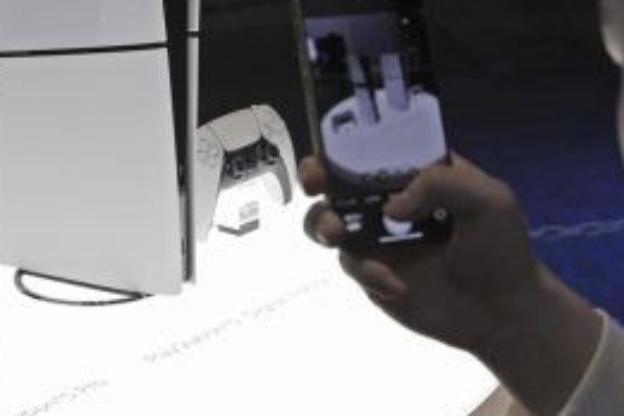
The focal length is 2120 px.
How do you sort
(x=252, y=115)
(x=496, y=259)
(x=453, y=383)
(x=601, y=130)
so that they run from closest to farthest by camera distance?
(x=496, y=259) → (x=453, y=383) → (x=252, y=115) → (x=601, y=130)

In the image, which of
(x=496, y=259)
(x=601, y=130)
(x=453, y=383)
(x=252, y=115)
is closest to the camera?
(x=496, y=259)

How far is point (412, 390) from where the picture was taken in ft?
7.43

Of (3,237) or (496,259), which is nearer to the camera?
(496,259)

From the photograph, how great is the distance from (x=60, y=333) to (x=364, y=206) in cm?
122

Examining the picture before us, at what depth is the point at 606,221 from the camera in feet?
15.5

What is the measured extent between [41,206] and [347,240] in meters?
1.41

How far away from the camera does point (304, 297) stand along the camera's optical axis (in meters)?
2.52

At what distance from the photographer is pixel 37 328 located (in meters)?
2.41

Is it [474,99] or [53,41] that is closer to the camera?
[53,41]

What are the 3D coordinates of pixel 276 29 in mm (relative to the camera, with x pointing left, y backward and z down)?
(107, -6347, -534)

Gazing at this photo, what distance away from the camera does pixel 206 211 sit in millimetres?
2625

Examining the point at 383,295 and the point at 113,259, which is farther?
the point at 113,259

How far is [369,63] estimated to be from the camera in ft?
5.14

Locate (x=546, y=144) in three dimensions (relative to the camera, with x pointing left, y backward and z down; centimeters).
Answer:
(-58, -528, -16)

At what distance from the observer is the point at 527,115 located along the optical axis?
5.50 meters

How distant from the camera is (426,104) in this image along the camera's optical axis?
1521 millimetres

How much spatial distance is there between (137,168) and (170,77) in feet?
0.38

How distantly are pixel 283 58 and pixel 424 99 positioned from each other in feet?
14.7

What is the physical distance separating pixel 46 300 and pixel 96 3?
1.18ft

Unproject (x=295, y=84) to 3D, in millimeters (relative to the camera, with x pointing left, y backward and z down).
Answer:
(45, -5772, -335)

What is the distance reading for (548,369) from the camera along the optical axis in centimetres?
110

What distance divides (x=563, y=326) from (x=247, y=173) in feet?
5.23
